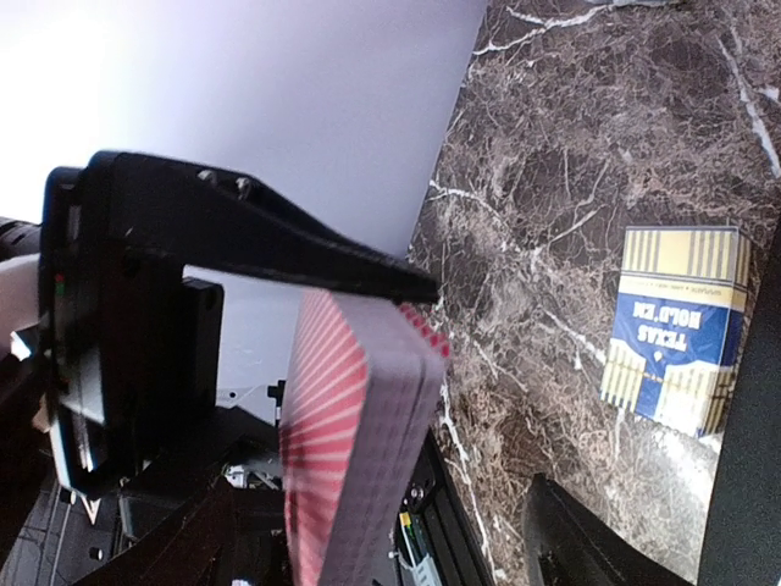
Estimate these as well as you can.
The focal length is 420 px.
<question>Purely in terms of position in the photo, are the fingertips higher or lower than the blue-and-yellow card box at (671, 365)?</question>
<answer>lower</answer>
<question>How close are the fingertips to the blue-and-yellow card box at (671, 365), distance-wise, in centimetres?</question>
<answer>14.5 cm</answer>
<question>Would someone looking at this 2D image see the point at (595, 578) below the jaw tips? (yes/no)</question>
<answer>yes</answer>
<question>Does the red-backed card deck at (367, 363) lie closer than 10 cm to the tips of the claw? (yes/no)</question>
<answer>yes</answer>
